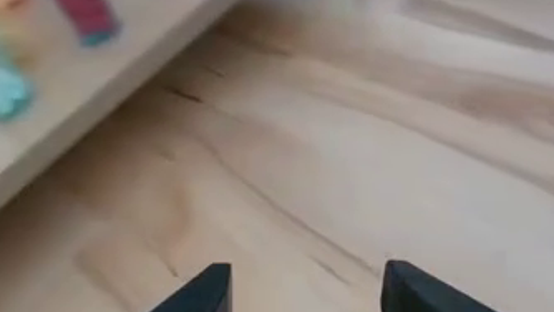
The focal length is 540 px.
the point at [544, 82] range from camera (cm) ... 23
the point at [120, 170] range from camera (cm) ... 27
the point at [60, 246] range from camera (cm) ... 24
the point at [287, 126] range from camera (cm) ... 25
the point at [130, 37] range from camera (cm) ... 26
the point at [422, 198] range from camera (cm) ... 20
